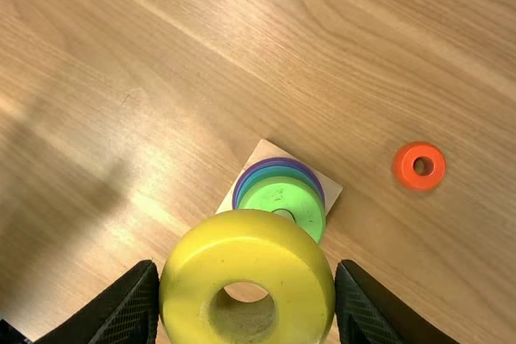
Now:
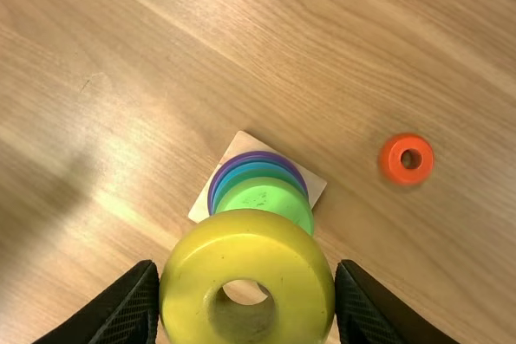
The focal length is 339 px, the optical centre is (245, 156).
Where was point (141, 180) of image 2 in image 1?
[173, 184]
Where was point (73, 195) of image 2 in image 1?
[113, 196]
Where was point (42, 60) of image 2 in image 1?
[90, 77]
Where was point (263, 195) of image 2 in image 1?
[280, 191]
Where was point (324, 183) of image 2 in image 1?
[340, 188]
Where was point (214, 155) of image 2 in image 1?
[239, 162]
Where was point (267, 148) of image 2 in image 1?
[287, 155]
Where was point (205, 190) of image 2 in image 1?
[230, 193]
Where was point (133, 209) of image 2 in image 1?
[165, 210]
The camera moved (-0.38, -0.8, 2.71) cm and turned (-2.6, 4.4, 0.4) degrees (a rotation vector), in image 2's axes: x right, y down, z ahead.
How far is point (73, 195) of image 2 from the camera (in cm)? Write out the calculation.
Match in image 1: (113, 196)
Lens distortion: small
With the camera's turn undone = (113, 196) rotated by (2.6, -4.4, -0.4) degrees = (83, 183)
Disparity in y = 183 - 195 = -12 px
Pixels from centre = 183 - 156 = 27 px
Depth = (focal length · move down - pixels from centre · move ahead) / disparity = (339 · (-0.8) - 27 · 2.71) / (-12) = (-271.2 - 73.17) / (-12) = -344.37 / (-12) = 28.7 cm
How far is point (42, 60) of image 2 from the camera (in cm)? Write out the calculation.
Match in image 1: (90, 77)
Lens distortion: small
With the camera's turn undone = (90, 77) rotated by (2.6, -4.4, -0.4) degrees = (55, 58)
Disparity in x = 55 - 42 = 13 px
Pixels from centre = 55 - 245 = -190 px
Depth = (focal length · move right - pixels from centre · move ahead) / disparity = (339 · (-0.38) - (-190) · 2.71) / 13 = (-128.82 - (-514.9)) / 13 = 386.08 / 13 = 29.7 cm
